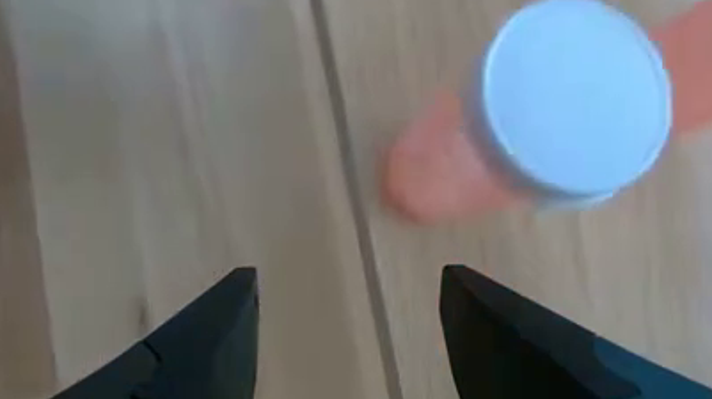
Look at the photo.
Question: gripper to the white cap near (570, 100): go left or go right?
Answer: Right, I think.

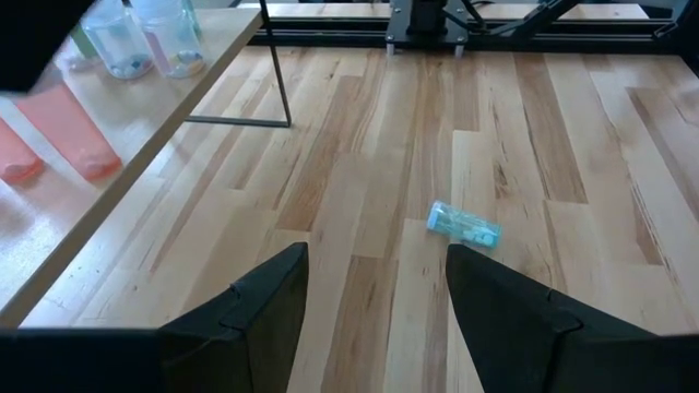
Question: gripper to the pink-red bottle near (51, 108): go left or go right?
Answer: Left, I think.

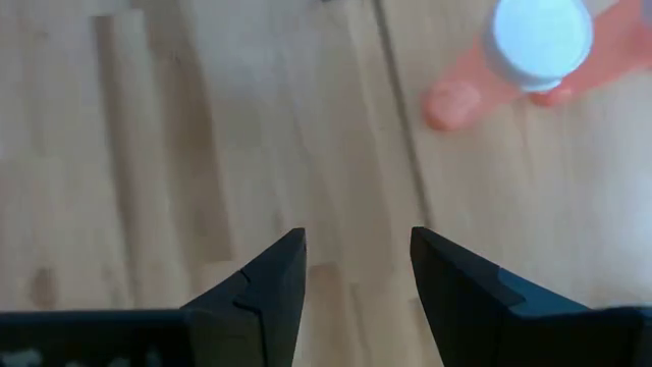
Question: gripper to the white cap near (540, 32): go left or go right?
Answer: Right, I think.

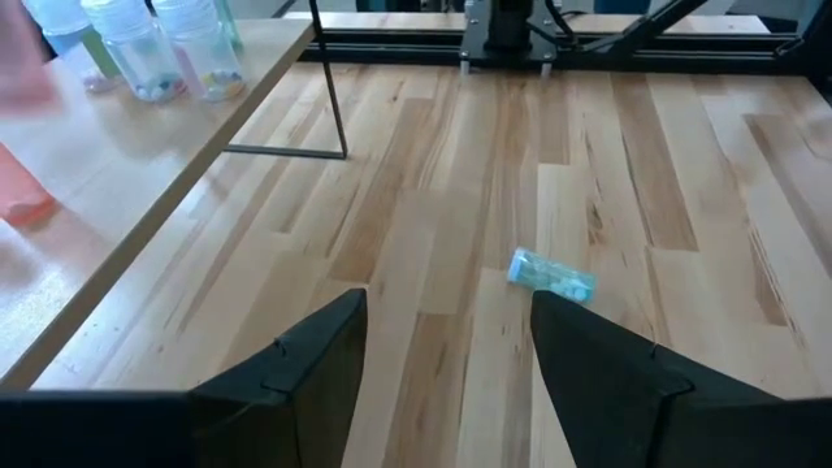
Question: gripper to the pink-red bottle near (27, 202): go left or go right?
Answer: Left, I think.

